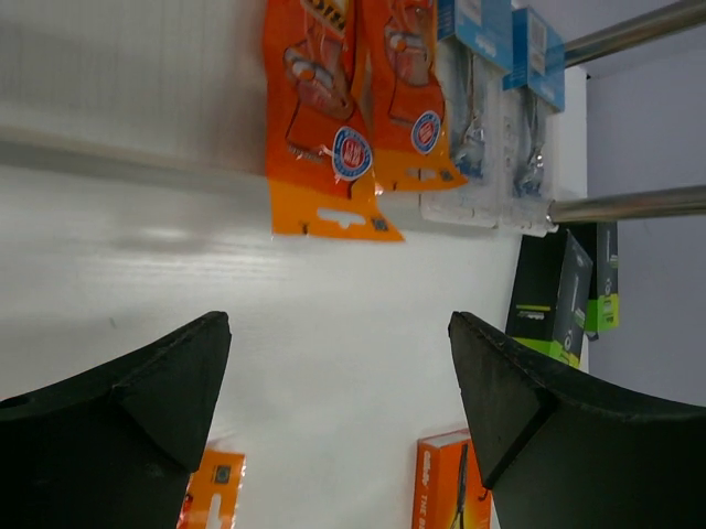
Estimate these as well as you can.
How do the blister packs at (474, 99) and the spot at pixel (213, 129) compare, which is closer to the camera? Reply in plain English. Out of the blister packs at (474, 99) and the spot at pixel (213, 129), closest to the camera is the spot at pixel (213, 129).
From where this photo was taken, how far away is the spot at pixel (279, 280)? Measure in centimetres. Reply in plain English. The spot at pixel (279, 280) has a depth from the camera of 28.3 centimetres.
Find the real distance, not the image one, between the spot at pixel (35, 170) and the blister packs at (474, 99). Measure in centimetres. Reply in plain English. The segment joining the spot at pixel (35, 170) and the blister packs at (474, 99) has a length of 26.6 centimetres.
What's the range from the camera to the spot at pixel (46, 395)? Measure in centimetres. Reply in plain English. Seen from the camera, the spot at pixel (46, 395) lies at a depth of 7.7 centimetres.
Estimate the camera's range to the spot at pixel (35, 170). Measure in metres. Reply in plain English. The z-distance from the camera to the spot at pixel (35, 170) is 0.191 metres.
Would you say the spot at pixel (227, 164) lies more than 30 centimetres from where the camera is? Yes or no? no
